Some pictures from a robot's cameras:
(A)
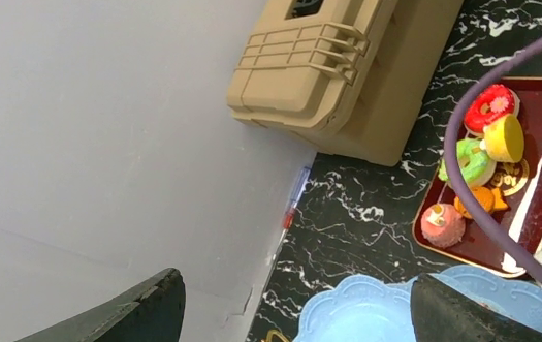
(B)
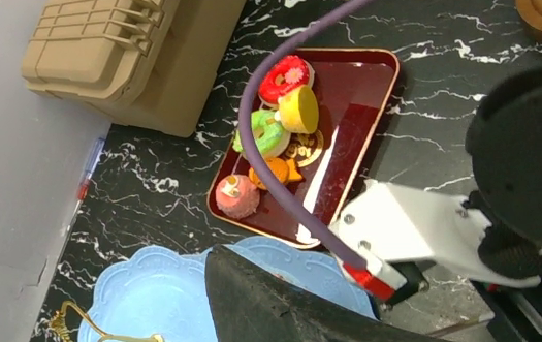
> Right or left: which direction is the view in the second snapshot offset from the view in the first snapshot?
Right
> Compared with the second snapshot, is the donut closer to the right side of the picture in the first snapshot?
Yes
